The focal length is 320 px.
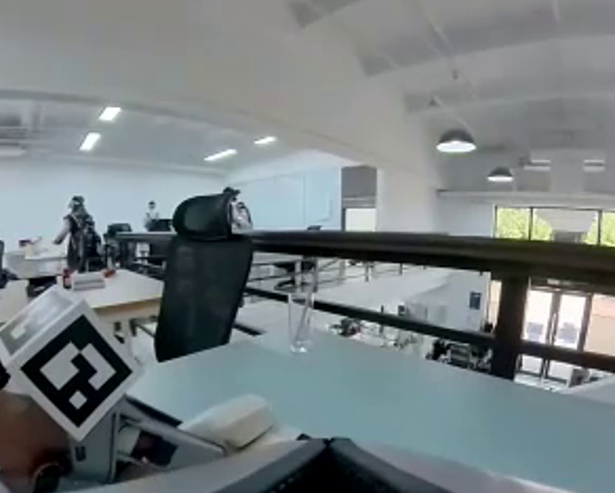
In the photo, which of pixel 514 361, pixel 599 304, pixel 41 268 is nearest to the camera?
pixel 514 361

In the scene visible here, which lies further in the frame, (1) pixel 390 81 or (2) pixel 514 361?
(1) pixel 390 81

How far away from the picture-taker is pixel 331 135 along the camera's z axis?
4.708 m

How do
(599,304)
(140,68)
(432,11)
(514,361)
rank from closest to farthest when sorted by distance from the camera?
1. (514,361)
2. (140,68)
3. (432,11)
4. (599,304)

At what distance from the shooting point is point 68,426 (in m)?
0.152

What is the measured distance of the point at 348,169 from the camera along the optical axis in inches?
241.40

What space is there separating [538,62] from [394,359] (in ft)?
17.321

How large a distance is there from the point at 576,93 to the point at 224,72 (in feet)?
16.539

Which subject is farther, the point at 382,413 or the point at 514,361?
the point at 514,361

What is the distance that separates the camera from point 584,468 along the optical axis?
0.254 m

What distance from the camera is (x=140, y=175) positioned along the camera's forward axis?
5.937 meters

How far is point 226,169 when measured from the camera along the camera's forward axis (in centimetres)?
659.4

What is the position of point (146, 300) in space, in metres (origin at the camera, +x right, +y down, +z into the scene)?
(-0.666, 0.209, 1.223)

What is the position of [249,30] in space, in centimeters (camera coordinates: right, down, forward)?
(-72.3, -264.0, 353.5)

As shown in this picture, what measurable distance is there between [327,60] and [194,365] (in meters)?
4.879

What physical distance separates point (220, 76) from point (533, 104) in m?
5.102

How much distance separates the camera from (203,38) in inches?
125.69

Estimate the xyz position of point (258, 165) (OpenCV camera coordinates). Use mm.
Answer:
(-1002, -1647, 6377)

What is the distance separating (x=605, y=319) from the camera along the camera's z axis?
502.0cm

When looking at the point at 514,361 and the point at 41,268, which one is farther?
the point at 41,268

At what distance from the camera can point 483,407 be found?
0.436m

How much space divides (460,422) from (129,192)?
671.6 centimetres

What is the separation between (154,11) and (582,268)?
3972 millimetres
